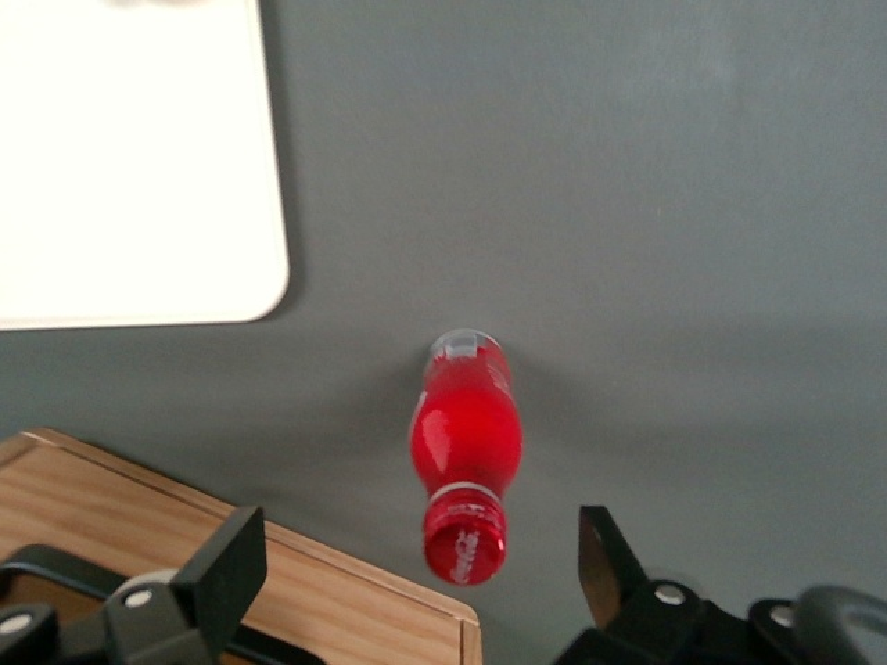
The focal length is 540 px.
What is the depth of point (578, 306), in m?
0.331
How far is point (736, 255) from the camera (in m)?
0.324
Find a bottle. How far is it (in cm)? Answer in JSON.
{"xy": [466, 423], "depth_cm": 21.8}
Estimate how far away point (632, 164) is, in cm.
31.1
